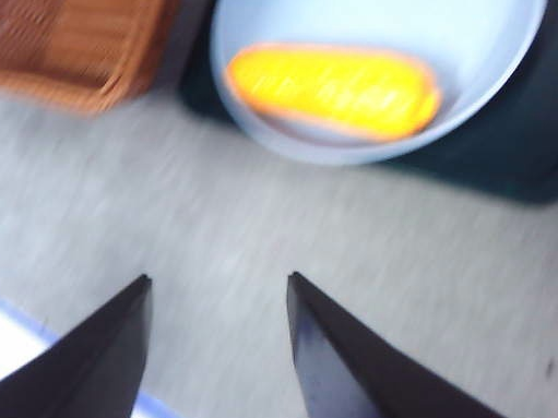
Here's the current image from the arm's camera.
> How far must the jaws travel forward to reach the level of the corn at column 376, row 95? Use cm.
16.3cm
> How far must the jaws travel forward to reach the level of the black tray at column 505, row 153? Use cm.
15.2cm
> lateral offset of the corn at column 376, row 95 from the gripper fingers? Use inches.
Right: 3.4in
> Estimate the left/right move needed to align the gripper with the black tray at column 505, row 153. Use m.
Right: 0.156m
